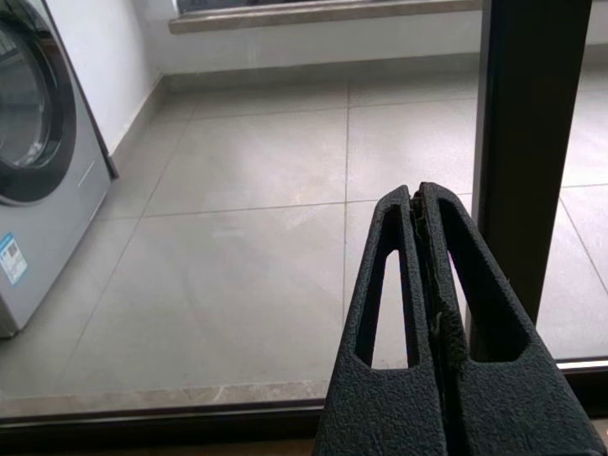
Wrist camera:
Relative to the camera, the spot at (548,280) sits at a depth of 1.2 m.
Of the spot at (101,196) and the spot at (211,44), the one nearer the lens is the spot at (101,196).
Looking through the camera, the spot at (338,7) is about 2.0 m away.
